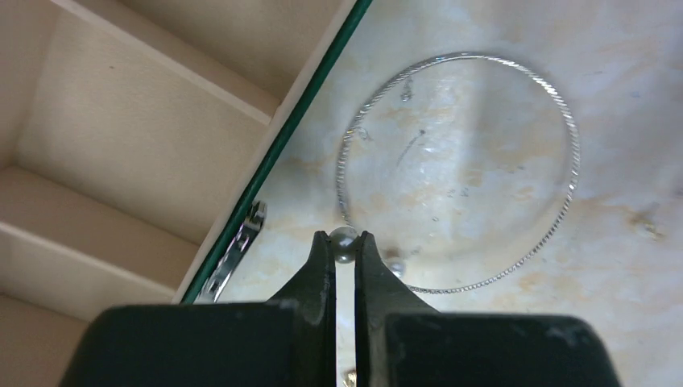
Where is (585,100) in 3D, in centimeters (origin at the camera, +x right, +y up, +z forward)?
(10.5, 4.1, 15.1)

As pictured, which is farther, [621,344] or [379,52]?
[621,344]

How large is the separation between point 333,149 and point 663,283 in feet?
0.694

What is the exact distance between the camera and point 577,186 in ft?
0.558

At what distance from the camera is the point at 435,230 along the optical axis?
175 mm

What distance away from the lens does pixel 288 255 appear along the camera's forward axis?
0.573ft

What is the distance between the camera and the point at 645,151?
0.164 metres

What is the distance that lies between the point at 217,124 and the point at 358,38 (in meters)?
0.066

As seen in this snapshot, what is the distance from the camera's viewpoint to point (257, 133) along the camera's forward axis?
14.5 cm

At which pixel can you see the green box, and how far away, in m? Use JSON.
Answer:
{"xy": [278, 145], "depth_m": 0.090}

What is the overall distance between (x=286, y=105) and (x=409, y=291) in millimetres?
53

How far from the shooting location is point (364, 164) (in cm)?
15.7

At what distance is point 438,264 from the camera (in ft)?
0.604

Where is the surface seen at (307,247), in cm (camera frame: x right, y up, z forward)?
(-2.0, -2.7, 17.3)

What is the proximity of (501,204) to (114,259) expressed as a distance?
17.0 centimetres

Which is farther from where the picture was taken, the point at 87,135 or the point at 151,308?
the point at 87,135

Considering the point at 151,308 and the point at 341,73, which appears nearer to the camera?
the point at 151,308

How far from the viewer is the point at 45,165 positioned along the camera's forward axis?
0.139 metres
